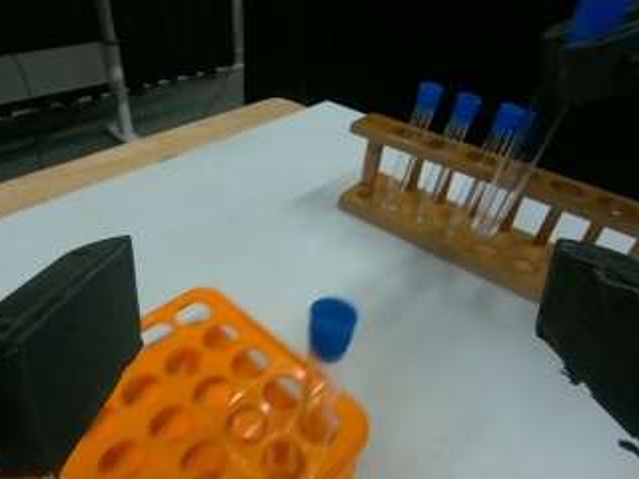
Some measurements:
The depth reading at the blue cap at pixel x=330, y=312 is 14.8 centimeters.
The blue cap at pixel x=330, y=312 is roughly 1.4 centimeters across.
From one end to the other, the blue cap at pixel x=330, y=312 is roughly 2.1 centimeters.
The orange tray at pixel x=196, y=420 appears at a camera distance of 18.6 centimeters.
